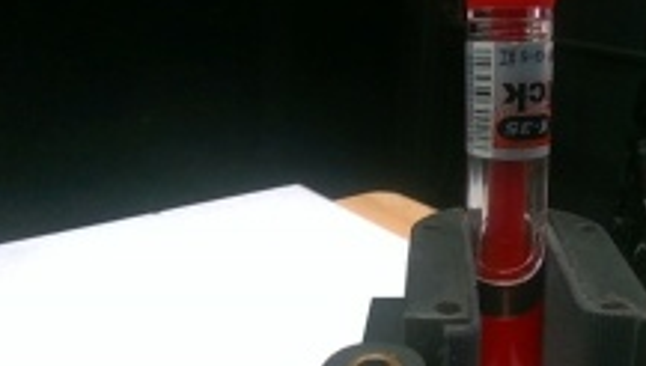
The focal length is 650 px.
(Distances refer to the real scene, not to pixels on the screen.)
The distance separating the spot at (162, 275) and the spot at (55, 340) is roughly 8.1 cm.
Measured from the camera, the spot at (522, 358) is 8.7 cm away.
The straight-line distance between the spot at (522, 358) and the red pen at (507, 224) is 2.1 cm.
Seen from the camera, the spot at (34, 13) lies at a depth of 95.2 cm.
